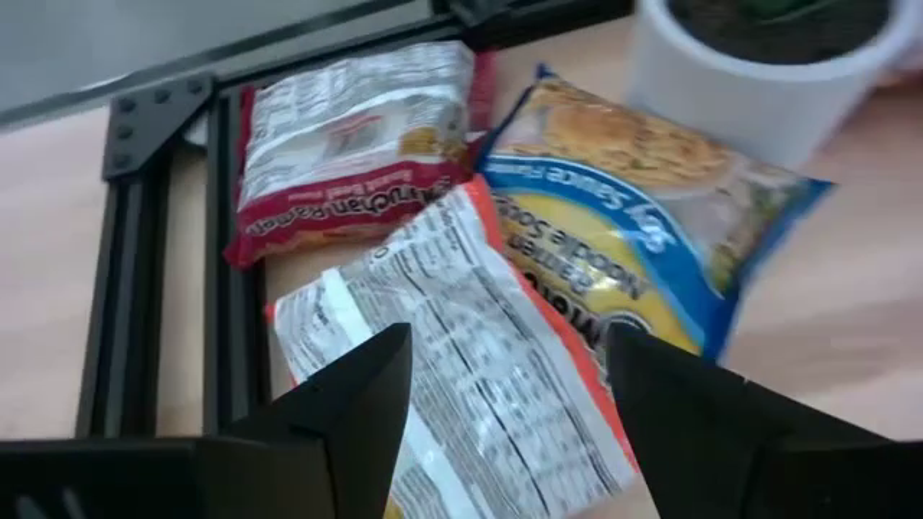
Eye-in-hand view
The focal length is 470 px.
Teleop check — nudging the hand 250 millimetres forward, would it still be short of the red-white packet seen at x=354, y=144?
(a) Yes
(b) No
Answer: b
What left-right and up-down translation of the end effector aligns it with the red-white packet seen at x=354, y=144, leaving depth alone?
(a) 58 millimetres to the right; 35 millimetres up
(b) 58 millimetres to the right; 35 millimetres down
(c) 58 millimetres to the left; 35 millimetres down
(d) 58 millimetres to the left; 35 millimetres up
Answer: d
